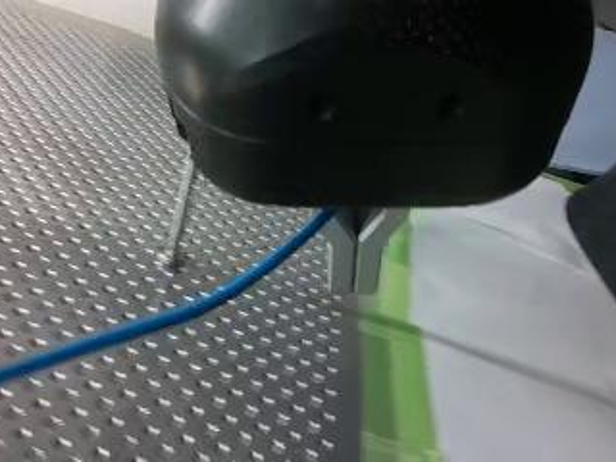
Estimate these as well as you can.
In terms of distance to the camera, between point 249,264 and point 52,62 the larger belongs to point 52,62.
In terms of distance to the camera, between point 81,230 and point 212,374 the larger belongs to point 81,230.
As far as I can tell, point 226,199 is 53.1 centimetres from the camera.
